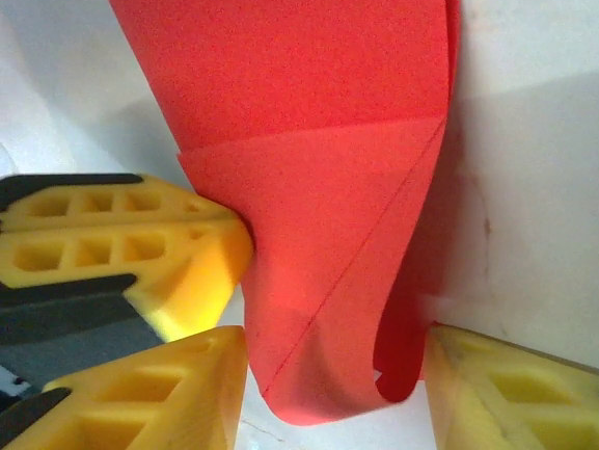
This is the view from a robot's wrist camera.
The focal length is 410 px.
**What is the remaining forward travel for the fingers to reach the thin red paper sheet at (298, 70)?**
21 millimetres from the fingertips.

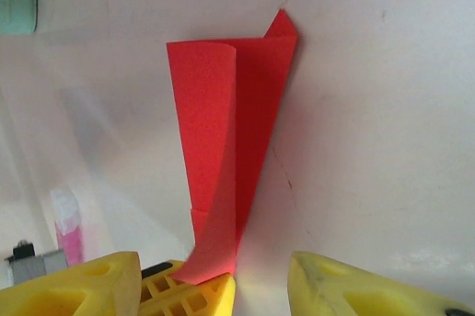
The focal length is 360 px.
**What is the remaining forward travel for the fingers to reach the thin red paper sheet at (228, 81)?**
90 millimetres from the fingertips.

